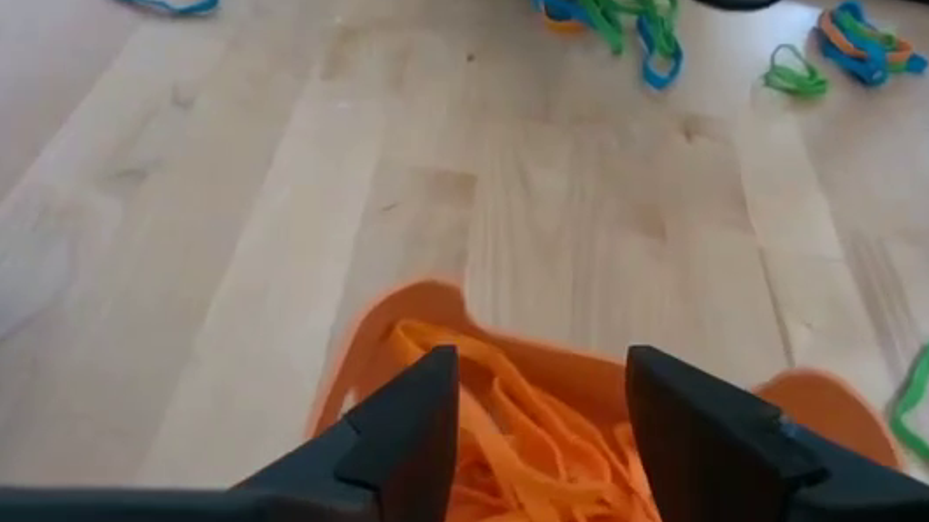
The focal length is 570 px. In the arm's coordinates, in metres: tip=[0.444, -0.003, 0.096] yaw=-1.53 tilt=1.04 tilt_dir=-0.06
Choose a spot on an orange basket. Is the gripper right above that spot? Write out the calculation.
Orange basket: at (576, 375)
Spot straight below the gripper: (496, 484)
Error right in the image ≈ 0.029 m
Error up in the image ≈ 0.040 m
Image right, in the arm's axes = (cos(yaw), sin(yaw)) = (cos(-1.53), sin(-1.53)) = (0.041, -0.999)
Image up, in the arm's axes = (-sin(yaw), cos(yaw)) = (0.999, 0.041)
Move = error right × image right + error up × image up = 0.029 × (0.041, -0.999) + 0.040 × (0.999, 0.041) = (0.041, -0.027) m
Goal = tip + move = (0.444, -0.003) + (0.041, -0.027) = (0.485, -0.030) m
Distance to move = √(0.041² + (-0.027)²) = 0.049 m
Lined up (within 0.02 m)? 0.049 ≥ 0.02, so no
